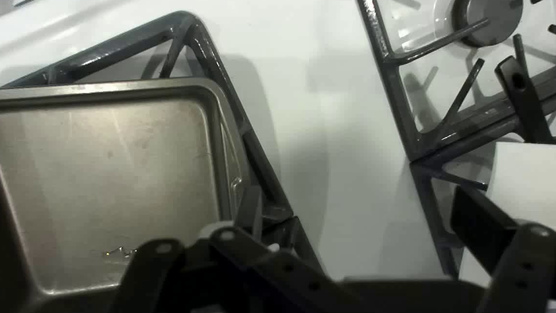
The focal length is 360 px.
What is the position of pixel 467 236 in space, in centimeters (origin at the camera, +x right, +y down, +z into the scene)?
(7.8, 3.3, 14.4)

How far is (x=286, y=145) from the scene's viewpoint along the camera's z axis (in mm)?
372

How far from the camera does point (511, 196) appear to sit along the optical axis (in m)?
0.313

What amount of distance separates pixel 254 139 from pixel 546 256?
0.284 metres

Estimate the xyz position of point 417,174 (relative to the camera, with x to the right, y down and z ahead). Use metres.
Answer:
(0.158, 0.020, 0.397)

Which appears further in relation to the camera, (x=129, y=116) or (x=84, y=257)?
(x=84, y=257)

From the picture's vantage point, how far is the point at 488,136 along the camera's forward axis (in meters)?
0.391

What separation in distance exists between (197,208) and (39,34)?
0.206 metres

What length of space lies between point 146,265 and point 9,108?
0.277 m

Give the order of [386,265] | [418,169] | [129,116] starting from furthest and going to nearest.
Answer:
[386,265] → [418,169] → [129,116]

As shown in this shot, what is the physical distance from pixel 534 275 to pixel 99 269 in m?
0.365

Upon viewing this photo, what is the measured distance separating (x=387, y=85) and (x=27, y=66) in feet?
1.104

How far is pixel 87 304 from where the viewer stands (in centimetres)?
34.1

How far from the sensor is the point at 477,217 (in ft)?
0.445

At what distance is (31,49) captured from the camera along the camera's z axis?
0.323 m

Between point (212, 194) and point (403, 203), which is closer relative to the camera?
point (212, 194)

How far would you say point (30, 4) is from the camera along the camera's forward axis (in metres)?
0.313

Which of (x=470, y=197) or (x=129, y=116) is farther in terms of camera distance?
(x=129, y=116)

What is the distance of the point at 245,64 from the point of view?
13.56 inches

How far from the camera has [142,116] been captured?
315 millimetres

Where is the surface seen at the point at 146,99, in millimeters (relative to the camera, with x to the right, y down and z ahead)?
(-113, -49, 311)

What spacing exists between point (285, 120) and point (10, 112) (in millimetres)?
235

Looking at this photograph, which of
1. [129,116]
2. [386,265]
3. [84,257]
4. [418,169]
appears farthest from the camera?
[386,265]
